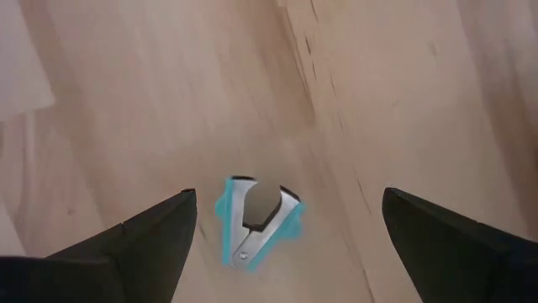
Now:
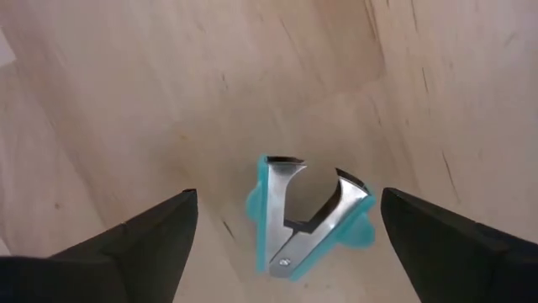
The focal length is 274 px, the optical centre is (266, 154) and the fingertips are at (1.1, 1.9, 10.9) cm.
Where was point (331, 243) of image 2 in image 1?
[276, 240]
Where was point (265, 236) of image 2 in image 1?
[229, 235]
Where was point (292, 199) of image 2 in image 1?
[248, 206]
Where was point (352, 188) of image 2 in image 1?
[289, 198]
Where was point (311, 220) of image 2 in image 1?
[263, 223]
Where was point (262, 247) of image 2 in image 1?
[227, 244]
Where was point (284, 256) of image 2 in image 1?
[243, 251]
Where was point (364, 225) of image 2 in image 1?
[297, 226]
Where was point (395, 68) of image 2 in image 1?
[322, 120]
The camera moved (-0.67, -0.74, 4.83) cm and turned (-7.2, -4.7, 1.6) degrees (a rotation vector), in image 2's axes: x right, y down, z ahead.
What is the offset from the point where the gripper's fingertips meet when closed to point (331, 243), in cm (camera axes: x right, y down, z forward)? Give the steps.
Same point in image 1: (276, 240)
Lens distortion: small
Corrected for the turn = (276, 240) rotated by (7.2, 4.7, -1.6) degrees = (300, 203)
Shift in y = 203 - 243 = -40 px
Pixels from centre = 203 - 154 = 49 px
Depth = (focal length · move down - pixels from centre · move ahead) / shift = (274 · (-0.74) - 49 · 4.83) / (-40) = (-202.76 - 236.67) / (-40) = -439.43 / (-40) = 11.0 cm
Right of the camera = (x - centre x) · depth / focal length = (331 - 266) · 11.0 / 274 = 2.6 cm
Down from the camera = (y - centre y) · depth / focal length = (243 - 154) · 11.0 / 274 = 3.6 cm
Offset = (right, down, depth) - fingertips = (2.6, 3.6, 11.0) - (1.1, 1.9, 10.9) = (1.5, 1.7, 0.1) cm
Between the fingers? maybe
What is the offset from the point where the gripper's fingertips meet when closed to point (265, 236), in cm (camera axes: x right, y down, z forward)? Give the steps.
Same point in image 1: (229, 235)
Lens distortion: small
Corrected for the turn = (229, 235) rotated by (7.2, 4.7, -1.6) degrees = (254, 199)
Shift in y = 199 - 236 = -37 px
Pixels from centre = 199 - 154 = 45 px
Depth = (focal length · move down - pixels from centre · move ahead) / shift = (274 · (-0.74) - 45 · 4.83) / (-37) = (-202.76 - 217.35) / (-37) = -420.11 / (-37) = 11.4 cm
Right of the camera = (x - centre x) · depth / focal length = (265 - 266) · 11.4 / 274 = 0.0 cm
Down from the camera = (y - centre y) · depth / focal length = (236 - 154) · 11.4 / 274 = 3.4 cm
Offset = (right, down, depth) - fingertips = (0.0, 3.4, 11.4) - (1.1, 1.9, 10.9) = (-1.1, 1.5, 0.5) cm
Between the fingers? maybe
